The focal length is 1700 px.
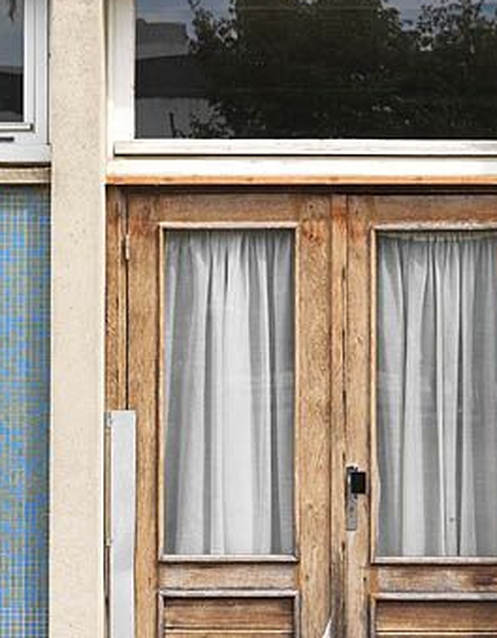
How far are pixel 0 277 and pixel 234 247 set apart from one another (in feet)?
3.04

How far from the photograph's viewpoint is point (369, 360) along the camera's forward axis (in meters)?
6.59

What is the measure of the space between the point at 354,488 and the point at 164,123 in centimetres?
160

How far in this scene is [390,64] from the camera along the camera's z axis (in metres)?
6.62

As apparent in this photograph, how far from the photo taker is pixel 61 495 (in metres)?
6.30

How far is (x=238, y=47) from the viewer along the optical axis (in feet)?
21.7

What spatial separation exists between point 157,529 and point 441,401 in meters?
1.21

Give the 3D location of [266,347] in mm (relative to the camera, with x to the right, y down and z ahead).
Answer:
(70, 110, 6644)

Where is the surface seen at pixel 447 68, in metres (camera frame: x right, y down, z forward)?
(0.78, -0.98, 6.63)

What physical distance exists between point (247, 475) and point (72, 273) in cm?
106

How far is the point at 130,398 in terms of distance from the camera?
21.6ft

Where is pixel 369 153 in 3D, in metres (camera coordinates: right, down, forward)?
(0.47, -0.64, 6.57)

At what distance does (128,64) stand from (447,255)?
1.45 meters

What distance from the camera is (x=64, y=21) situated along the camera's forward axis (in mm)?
6306

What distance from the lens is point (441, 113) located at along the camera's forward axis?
6.62 metres

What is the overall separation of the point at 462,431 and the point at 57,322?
5.37 ft

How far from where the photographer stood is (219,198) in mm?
6607

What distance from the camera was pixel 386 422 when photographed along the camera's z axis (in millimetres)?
6648
